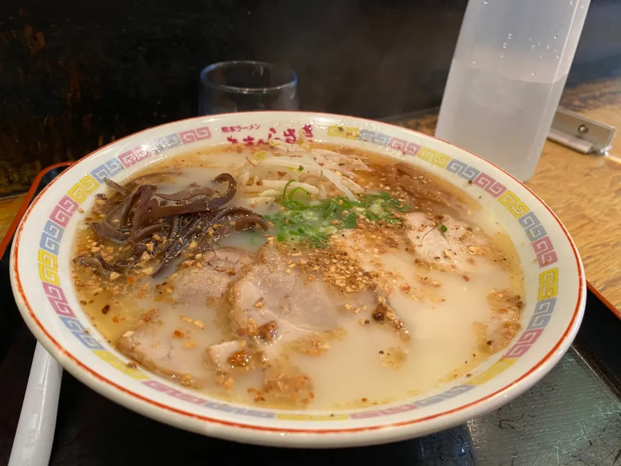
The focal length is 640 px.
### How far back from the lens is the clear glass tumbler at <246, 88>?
Depth: 16.0 in.

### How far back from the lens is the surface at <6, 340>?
Depth: 10.3 in.

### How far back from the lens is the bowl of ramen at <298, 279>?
Depth: 10.8 in.

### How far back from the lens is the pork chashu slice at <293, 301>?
Depth: 10.4 in.

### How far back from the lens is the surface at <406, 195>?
Depth: 13.3 in.

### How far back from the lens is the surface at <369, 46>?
Depth: 18.1 in.

